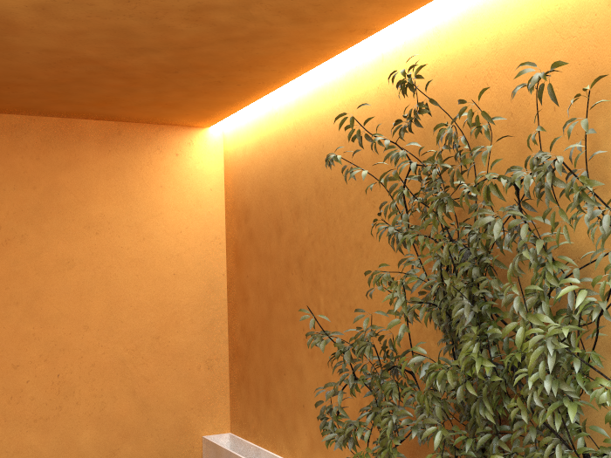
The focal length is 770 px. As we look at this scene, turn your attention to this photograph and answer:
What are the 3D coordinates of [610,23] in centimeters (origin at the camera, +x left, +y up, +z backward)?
(-114, 77, -290)

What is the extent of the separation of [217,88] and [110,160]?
4.66 ft

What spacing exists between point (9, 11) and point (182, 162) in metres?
2.84

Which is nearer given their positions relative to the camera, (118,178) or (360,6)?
(360,6)

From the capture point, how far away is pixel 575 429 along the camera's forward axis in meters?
2.69

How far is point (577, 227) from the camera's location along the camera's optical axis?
3027 mm

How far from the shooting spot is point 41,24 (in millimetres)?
3949

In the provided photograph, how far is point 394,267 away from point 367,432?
981 millimetres

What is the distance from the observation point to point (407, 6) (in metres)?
3.78

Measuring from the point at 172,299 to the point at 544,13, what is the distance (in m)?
4.09

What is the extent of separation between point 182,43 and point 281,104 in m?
1.41

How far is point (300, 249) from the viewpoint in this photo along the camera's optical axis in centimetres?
530

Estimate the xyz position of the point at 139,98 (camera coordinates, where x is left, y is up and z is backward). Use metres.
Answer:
(1.17, 0.92, -5.53)

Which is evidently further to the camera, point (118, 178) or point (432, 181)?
point (118, 178)

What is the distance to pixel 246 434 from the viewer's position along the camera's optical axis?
621 centimetres

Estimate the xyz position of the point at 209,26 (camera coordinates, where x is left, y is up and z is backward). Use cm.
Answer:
(49, 103, -402)

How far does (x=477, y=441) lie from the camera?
3.57 metres

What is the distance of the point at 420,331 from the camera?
4.00m

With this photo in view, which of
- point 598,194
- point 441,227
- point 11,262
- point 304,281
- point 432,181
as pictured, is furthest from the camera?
point 11,262

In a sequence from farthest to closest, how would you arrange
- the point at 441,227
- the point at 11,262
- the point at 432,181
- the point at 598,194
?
the point at 11,262
the point at 441,227
the point at 432,181
the point at 598,194

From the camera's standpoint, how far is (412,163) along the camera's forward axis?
3.72 m

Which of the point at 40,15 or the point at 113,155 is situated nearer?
the point at 40,15

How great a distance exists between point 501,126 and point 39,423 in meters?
4.25
